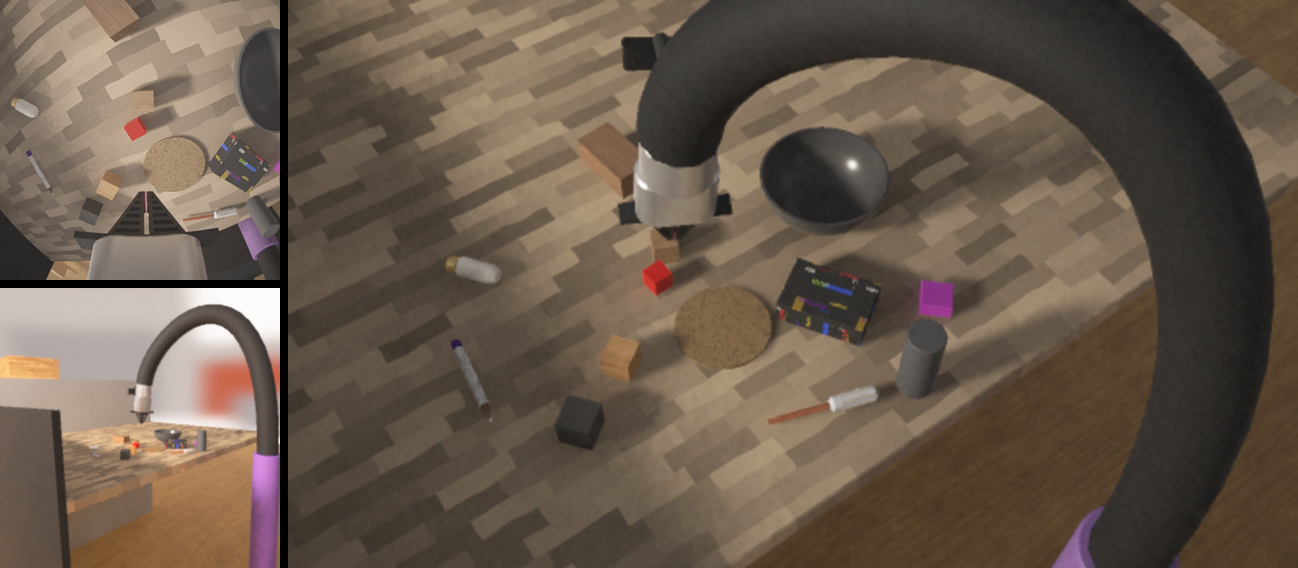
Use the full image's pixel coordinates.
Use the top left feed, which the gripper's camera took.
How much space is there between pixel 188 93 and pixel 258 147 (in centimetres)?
15.3

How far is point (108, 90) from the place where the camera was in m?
0.23

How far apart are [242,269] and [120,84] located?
1.38 meters

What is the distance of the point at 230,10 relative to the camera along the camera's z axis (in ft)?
0.55

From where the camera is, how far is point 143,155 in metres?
0.26

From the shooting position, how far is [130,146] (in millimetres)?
251

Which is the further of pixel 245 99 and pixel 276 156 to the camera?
pixel 276 156

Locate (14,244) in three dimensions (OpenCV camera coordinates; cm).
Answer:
(-37.6, 31.3, 34.1)

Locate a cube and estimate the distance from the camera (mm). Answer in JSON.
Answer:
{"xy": [135, 128], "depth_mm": 219}

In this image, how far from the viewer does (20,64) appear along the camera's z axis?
21.5cm

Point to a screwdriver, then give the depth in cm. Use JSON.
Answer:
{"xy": [215, 214], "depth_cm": 27.7}

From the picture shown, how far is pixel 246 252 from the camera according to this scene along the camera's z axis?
830mm

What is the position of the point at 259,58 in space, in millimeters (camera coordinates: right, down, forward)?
(173, -118, 185)

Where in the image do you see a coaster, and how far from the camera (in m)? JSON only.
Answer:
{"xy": [174, 164], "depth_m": 0.252}

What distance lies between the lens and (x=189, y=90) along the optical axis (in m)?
0.22

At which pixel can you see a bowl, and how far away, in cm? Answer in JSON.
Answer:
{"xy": [272, 80], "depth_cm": 19.3}

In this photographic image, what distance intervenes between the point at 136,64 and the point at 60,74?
112mm

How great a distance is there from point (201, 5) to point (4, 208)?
2.066 feet

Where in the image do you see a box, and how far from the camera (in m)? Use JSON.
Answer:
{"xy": [238, 164], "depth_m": 0.219}

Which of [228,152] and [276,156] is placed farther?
[276,156]

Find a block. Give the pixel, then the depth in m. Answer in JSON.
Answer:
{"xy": [143, 101], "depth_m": 0.201}

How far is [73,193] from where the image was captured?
29.5cm
